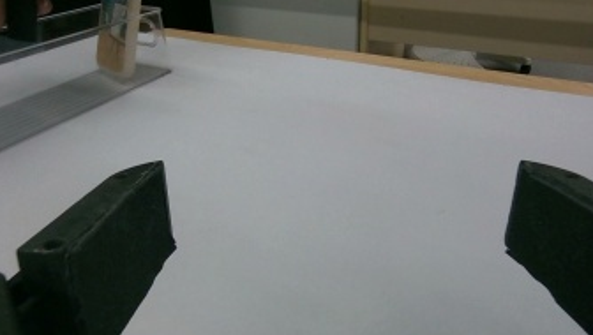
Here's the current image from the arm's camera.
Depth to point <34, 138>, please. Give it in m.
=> 0.340 m
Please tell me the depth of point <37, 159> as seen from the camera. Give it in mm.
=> 312 mm
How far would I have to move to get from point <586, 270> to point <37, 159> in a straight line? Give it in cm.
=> 35.7 cm
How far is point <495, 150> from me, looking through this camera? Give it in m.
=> 0.288 m
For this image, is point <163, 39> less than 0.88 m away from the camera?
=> Yes
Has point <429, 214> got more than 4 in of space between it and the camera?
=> Yes
